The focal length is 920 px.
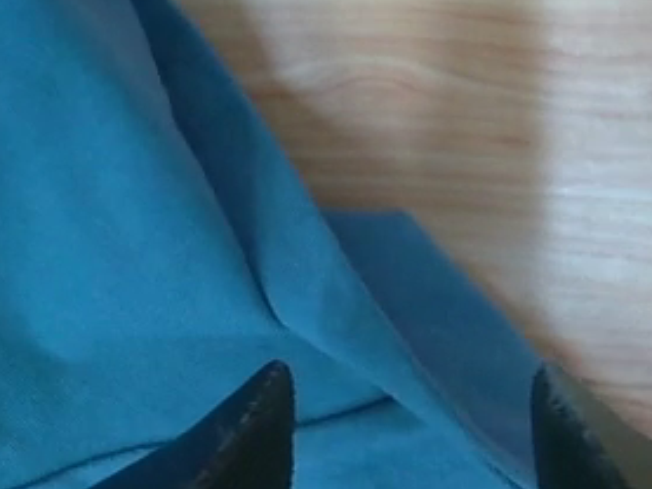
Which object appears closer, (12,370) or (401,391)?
(401,391)

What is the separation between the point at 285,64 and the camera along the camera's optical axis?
18.1 cm

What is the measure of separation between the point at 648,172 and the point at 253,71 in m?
0.08

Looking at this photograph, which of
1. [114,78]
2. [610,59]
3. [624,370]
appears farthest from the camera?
[624,370]

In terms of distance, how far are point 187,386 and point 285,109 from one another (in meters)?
0.06

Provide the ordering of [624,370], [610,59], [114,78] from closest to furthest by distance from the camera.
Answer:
[114,78] → [610,59] → [624,370]

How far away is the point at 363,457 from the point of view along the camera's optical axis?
207 mm

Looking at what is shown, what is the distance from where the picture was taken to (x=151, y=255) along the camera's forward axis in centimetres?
16.5

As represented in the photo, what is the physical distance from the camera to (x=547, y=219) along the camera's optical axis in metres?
0.19

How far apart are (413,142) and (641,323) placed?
0.210 feet

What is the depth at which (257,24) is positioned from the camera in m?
0.18

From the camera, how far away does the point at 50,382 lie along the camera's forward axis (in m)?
0.20

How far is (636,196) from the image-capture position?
0.599 feet

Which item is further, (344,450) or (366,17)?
(344,450)

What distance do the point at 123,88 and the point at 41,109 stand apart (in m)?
0.01

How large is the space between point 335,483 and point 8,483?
0.07 m

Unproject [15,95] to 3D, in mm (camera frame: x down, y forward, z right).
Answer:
(-24, 153, -50)

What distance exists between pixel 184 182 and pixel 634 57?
0.09m

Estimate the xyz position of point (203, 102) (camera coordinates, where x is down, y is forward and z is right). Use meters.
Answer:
(-0.026, 0.172, -0.022)

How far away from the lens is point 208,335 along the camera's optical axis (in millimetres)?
175

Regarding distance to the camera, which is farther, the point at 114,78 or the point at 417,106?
the point at 417,106

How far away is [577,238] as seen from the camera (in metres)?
0.19

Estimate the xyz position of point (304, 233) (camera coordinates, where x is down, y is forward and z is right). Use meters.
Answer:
(-0.002, 0.165, -0.003)
